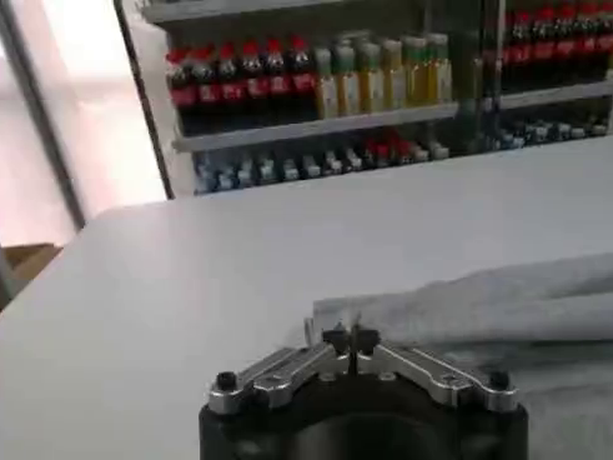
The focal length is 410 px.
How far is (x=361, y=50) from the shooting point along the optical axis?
1252 mm

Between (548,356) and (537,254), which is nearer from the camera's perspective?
(548,356)

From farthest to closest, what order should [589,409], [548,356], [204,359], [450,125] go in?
[450,125]
[204,359]
[548,356]
[589,409]

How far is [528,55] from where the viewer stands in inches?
49.36

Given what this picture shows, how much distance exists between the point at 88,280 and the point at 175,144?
957mm

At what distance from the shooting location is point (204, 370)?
24.5 centimetres

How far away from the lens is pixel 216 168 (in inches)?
59.19

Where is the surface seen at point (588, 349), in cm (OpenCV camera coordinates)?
(15.7, 6.6, 22.0)

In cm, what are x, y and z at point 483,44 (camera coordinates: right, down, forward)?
(48.7, -50.9, 111.1)

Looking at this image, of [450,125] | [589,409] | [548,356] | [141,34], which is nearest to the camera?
[589,409]

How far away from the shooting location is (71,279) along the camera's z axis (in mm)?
375

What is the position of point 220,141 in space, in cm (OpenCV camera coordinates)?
(-25.8, -26.4, 125.4)

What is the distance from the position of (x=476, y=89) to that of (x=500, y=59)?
9.6cm

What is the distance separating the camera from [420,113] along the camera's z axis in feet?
4.123

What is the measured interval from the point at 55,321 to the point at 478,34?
119.6cm

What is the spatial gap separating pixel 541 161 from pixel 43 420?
0.549m

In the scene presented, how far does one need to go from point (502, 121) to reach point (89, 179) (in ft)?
5.835

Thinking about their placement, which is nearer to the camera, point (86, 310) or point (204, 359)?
point (204, 359)

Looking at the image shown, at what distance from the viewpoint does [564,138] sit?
1356mm

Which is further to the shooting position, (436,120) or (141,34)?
(436,120)

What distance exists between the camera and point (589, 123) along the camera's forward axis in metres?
1.397

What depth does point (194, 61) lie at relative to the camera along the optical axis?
3.987ft

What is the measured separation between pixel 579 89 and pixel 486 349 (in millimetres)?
1394
